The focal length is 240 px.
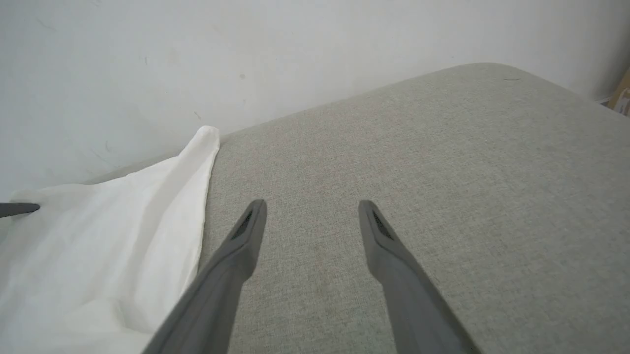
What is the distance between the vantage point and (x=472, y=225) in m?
0.177

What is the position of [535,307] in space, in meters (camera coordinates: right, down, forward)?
(0.129, 0.076, 0.135)

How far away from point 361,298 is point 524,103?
11.75 inches

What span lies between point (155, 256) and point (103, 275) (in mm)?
53

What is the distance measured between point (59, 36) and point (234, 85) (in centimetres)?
29.9

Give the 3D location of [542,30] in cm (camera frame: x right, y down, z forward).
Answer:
(50.5, -32.2, 50.6)

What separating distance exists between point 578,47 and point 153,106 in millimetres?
986

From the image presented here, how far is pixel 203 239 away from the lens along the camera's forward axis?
0.738 ft

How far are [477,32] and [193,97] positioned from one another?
606 millimetres

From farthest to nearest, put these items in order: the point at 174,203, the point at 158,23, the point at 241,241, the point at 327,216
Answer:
the point at 158,23 → the point at 174,203 → the point at 327,216 → the point at 241,241

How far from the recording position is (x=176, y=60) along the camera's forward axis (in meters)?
0.447

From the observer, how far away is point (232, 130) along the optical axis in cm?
56.3

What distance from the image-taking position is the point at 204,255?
208 millimetres

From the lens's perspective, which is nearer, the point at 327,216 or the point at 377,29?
the point at 327,216

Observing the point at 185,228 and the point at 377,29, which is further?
the point at 377,29

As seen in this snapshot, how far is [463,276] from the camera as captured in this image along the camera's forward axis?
15.4cm

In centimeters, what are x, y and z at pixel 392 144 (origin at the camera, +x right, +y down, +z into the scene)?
(8.5, -3.5, 26.4)

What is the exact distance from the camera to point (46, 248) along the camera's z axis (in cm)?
27.6

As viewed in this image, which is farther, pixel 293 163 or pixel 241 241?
pixel 293 163

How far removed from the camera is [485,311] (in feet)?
0.456

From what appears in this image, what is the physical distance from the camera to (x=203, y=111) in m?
0.523

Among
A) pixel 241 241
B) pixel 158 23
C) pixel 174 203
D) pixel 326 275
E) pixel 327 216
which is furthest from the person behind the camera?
pixel 158 23

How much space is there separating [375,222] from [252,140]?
0.293 meters
